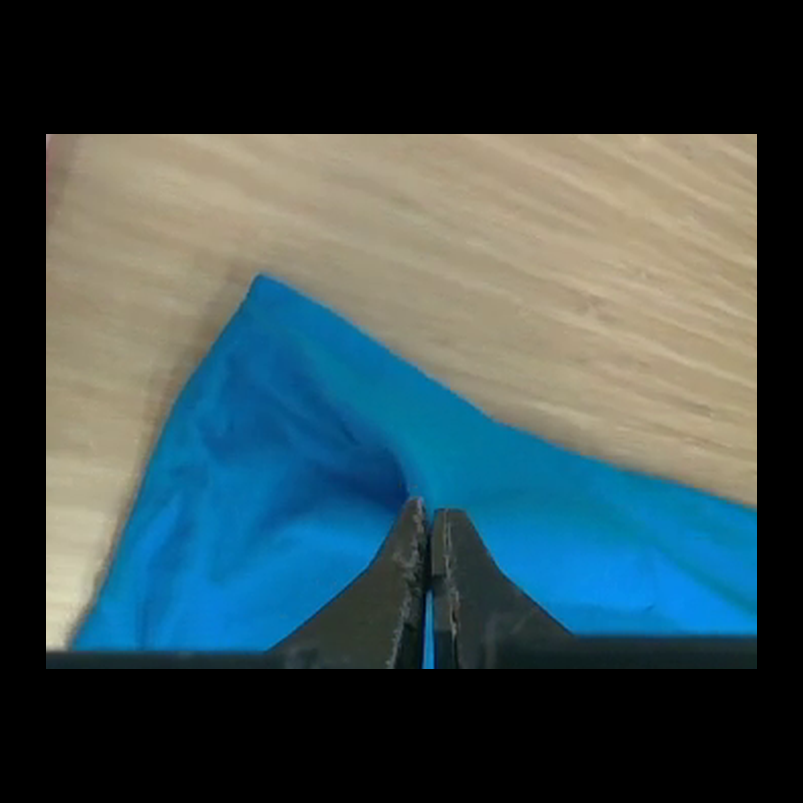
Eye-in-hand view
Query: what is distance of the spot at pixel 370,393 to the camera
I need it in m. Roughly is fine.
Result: 0.31
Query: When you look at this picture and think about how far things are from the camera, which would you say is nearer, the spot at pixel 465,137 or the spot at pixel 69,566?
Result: spot at pixel 69,566
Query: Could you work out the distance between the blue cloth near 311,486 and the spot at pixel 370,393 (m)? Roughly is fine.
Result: 0.04
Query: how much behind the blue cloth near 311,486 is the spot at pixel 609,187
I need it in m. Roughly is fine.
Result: 0.07
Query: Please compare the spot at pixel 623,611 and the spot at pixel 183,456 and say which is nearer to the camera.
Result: spot at pixel 183,456
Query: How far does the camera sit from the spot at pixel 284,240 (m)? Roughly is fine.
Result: 0.31
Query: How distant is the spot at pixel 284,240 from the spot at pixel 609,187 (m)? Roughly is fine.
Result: 0.16
